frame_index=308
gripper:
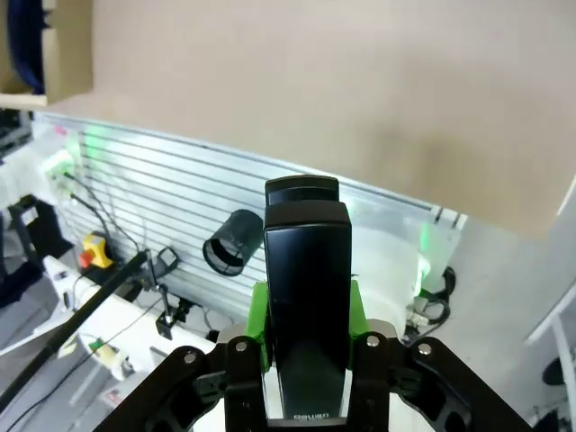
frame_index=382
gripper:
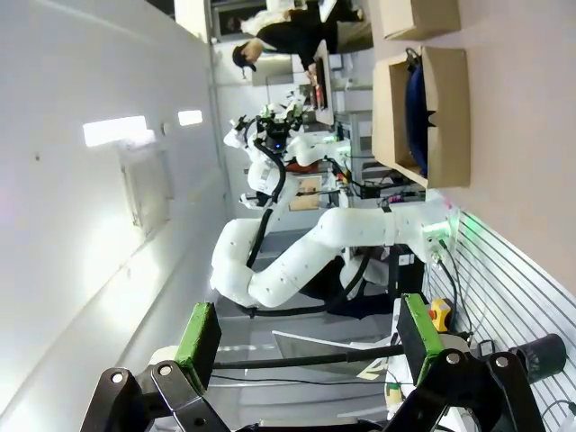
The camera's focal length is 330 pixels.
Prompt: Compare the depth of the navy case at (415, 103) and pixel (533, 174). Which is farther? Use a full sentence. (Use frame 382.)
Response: Checking the navy case at (415, 103) against pixel (533, 174), the farther from the camera turns out to be the navy case at (415, 103).

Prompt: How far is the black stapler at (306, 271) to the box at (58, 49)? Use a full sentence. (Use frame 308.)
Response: The vector from the black stapler at (306, 271) to the box at (58, 49) has a length of 0.434 m.

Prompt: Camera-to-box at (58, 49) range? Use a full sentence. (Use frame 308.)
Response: Seen from the camera, the box at (58, 49) lies at a depth of 0.307 m.

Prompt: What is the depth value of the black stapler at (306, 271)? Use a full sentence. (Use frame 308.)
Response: The estimated depth of the black stapler at (306, 271) from the camera is 0.105 m.

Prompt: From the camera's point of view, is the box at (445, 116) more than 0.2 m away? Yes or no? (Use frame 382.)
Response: Yes

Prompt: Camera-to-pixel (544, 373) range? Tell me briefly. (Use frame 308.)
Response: The camera is separated from pixel (544, 373) by 1.478 m.

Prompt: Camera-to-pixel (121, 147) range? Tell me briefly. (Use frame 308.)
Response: Pixel (121, 147) appears at a camera distance of 0.625 m.

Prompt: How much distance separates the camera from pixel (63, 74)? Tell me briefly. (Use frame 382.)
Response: The camera is separated from pixel (63, 74) by 1.701 m.

